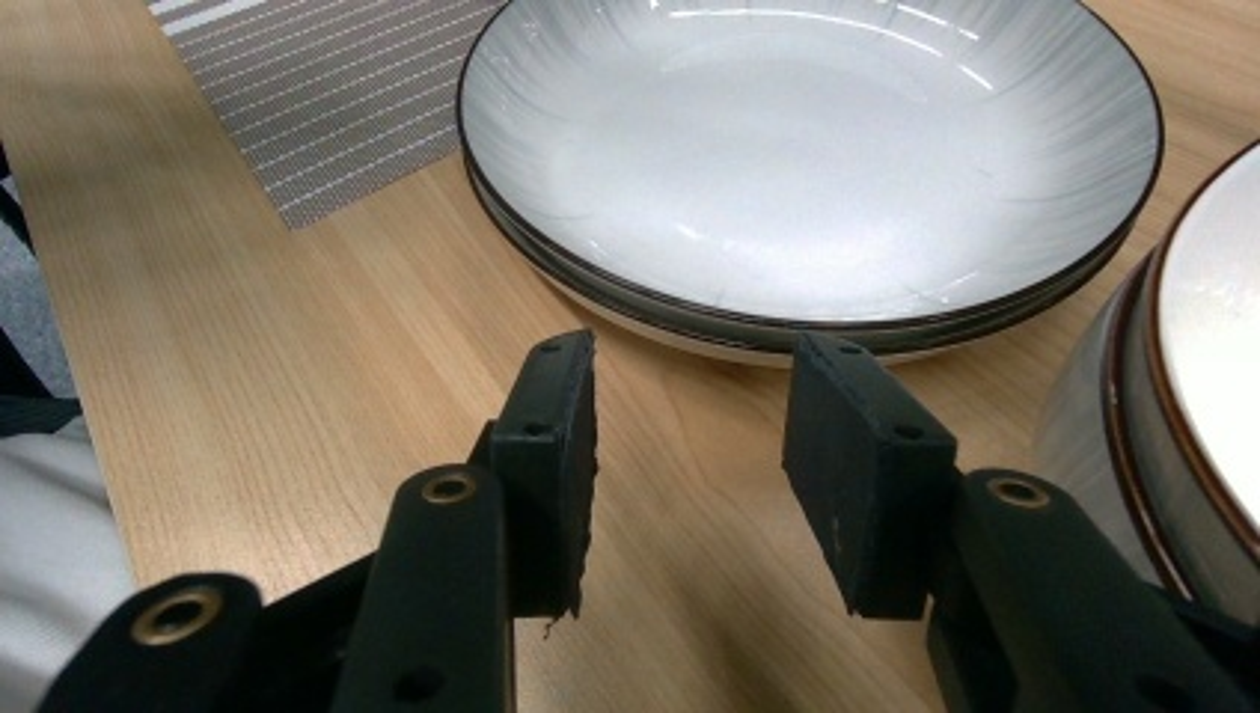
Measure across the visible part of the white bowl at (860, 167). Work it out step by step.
True size ≈ 15.2 cm
Opposite edges: (473, 176), (1151, 176)
Size in the image = 1151 - 473 = 678 px
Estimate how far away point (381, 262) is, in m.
0.192
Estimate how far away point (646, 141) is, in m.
0.200
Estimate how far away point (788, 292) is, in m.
0.161
